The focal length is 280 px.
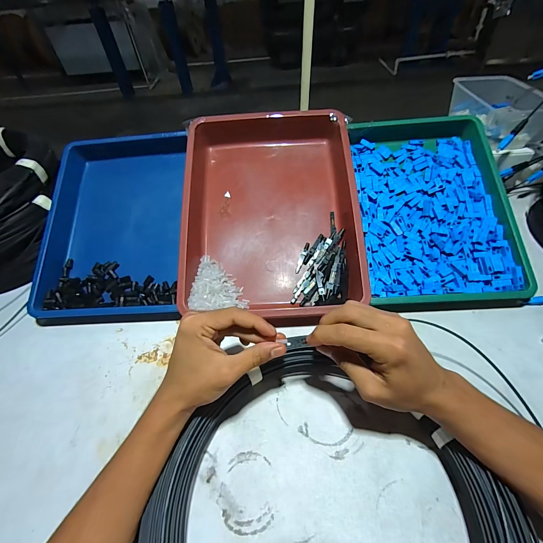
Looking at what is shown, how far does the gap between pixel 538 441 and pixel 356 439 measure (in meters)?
0.154

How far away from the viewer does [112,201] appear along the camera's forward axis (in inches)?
19.57

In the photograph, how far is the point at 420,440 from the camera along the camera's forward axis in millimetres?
297

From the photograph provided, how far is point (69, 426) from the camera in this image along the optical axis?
32.9 cm

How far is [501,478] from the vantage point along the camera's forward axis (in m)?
0.230

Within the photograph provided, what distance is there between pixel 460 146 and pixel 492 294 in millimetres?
265

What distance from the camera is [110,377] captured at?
366 millimetres

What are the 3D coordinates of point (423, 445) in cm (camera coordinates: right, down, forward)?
(16.1, 18.4, 29.6)

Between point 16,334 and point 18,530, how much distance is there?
0.256 m

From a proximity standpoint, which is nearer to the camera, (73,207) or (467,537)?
(467,537)

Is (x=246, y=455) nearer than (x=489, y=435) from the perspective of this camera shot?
No

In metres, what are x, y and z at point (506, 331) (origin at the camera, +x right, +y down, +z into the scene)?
(0.318, 0.082, 0.377)

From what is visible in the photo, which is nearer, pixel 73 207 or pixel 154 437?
pixel 154 437

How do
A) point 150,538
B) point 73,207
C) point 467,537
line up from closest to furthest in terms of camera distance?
1. point 150,538
2. point 467,537
3. point 73,207

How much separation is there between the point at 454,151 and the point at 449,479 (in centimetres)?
48.3

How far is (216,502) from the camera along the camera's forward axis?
0.899ft

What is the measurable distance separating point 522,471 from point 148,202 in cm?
57.7

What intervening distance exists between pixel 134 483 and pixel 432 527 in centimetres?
26.6

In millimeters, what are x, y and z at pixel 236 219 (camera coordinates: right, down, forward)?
(-61, -88, 476)

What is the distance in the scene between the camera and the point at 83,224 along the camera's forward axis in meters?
0.485

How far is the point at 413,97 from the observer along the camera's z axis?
206.9 centimetres

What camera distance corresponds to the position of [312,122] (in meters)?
0.498

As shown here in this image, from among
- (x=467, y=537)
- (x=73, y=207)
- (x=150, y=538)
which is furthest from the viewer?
(x=73, y=207)
